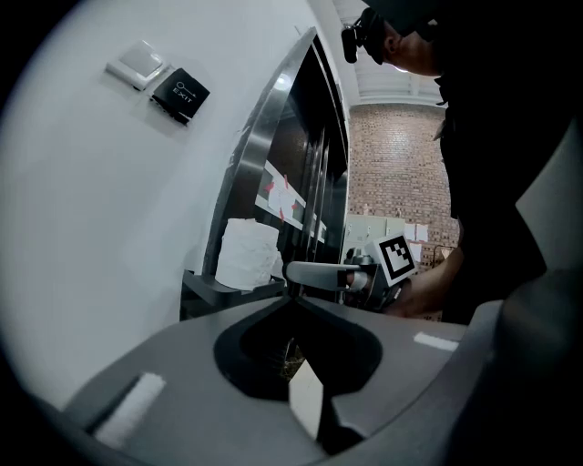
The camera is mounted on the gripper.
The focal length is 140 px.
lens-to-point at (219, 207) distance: 258 mm
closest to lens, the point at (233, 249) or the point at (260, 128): The point at (233, 249)
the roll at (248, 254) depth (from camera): 206 mm
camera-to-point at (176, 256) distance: 233 mm
